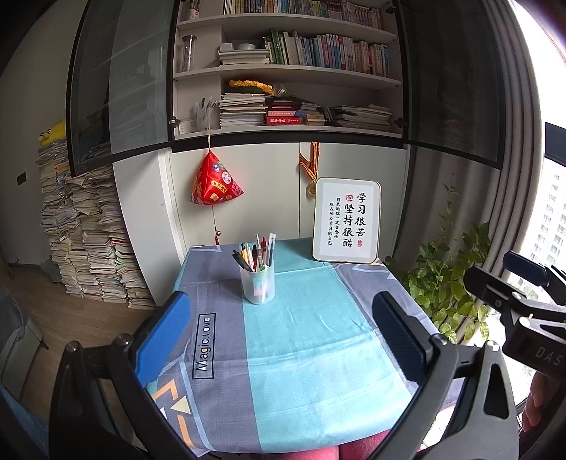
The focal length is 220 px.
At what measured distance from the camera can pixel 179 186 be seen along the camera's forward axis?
2.636ft

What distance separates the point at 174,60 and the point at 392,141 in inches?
40.28

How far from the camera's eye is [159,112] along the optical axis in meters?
0.630

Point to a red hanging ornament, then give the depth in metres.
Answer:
(216,184), 0.700 metres

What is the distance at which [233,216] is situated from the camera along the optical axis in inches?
35.24

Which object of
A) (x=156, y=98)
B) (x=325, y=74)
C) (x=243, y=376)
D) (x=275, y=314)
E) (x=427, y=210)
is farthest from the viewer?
(x=427, y=210)

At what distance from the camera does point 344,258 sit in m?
0.608

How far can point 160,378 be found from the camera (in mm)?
271

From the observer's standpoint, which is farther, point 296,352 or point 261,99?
point 261,99

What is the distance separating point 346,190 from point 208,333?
20.19 inches

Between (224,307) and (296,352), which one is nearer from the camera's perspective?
(296,352)

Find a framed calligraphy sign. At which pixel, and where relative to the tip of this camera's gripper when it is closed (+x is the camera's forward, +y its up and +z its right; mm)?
(347,221), offset (475, 62, 180)

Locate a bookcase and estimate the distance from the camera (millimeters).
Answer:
(290, 67), 685 millimeters

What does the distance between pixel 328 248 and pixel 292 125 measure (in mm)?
505

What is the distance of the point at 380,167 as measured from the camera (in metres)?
0.887

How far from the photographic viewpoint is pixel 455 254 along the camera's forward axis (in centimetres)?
68.2

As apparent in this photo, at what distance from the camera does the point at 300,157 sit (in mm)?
825

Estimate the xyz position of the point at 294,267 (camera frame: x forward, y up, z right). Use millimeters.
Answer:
(598, -101, 28)

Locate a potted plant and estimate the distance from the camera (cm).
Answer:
(449, 280), 61.5 cm

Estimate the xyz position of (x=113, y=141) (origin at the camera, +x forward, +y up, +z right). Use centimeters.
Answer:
(61.5, 35.9, -68.7)

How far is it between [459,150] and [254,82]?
0.847 m

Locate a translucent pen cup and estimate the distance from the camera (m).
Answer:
[257,285], 0.447 m
